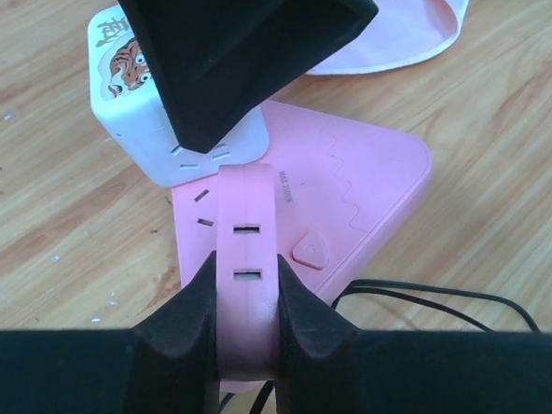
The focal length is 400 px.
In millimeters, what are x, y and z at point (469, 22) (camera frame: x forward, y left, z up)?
(280, -131, 125)

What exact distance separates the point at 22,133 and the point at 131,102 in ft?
0.461

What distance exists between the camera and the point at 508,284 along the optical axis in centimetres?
20.3

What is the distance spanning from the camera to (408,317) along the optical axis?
19.4cm

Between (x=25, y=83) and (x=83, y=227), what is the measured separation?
11.3 cm

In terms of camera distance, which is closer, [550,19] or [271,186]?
[271,186]

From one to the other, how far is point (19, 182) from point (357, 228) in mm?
187

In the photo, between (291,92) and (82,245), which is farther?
(291,92)

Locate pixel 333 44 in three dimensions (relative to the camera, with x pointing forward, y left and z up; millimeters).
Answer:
(110, -15, 44)

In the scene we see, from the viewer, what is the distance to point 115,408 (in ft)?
0.112

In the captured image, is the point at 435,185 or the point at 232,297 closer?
the point at 232,297

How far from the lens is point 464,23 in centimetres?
27.9

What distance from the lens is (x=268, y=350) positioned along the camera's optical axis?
0.099 metres

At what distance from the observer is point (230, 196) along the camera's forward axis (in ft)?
0.370

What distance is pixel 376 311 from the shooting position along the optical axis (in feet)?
0.639

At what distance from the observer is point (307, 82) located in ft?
0.829

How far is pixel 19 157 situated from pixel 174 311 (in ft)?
0.628

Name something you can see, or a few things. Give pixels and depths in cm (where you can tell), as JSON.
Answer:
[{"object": "thin black cable", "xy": [445, 291]}, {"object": "pink socket", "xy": [355, 189], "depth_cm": 16.6}]
